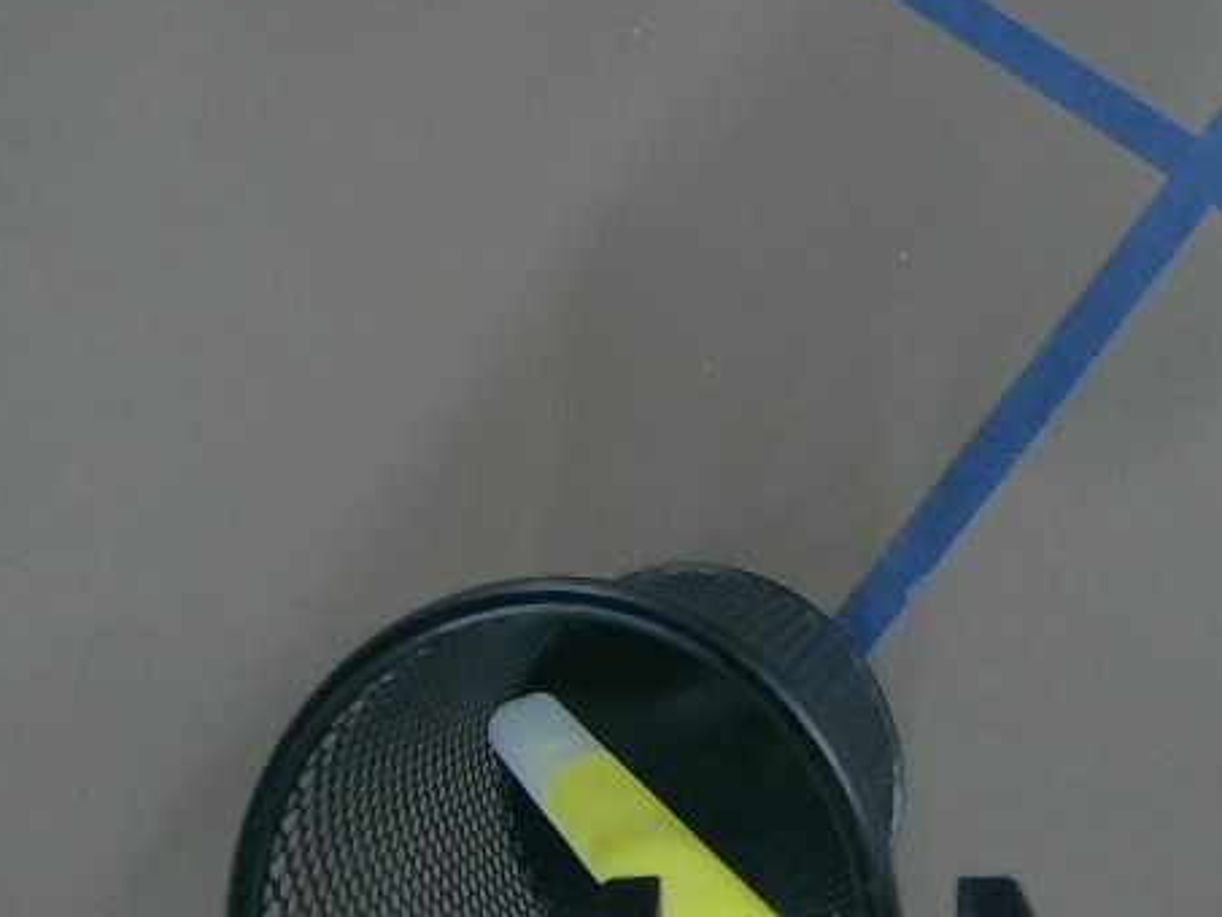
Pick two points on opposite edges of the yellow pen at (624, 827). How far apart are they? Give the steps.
Real span: about 1.6 cm
Opposite edges: (585, 868), (655, 796)
Span in the image = sqrt((655 - 585)^2 + (868 - 796)^2) = 100 px
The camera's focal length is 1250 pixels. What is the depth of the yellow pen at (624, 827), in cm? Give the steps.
Distance from the camera = focal length * real span / span in the image = 1250 * 1.6 / 100 = 20.0 cm
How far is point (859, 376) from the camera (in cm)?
26.1
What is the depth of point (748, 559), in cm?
25.9
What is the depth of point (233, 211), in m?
0.293
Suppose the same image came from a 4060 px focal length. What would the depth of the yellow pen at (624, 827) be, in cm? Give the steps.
Distance from the camera = focal length * real span / span in the image = 4060 * 1.6 / 100 = 65.0 cm
